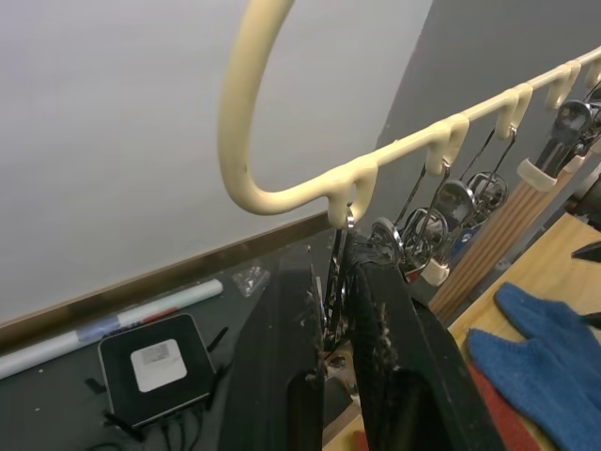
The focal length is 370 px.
> At what distance from the camera does point 39,134 appear? Use millimeters. Digits only.
597
> What depth does the camera see point 431,128 at? Use millimeters. Digits only.
110
> From where this photo was taken, how far away is point 368,247? Use millimeters. Digits only.
87
> Estimate the camera's range to point 567,156. Use millimeters. Digits only.
161
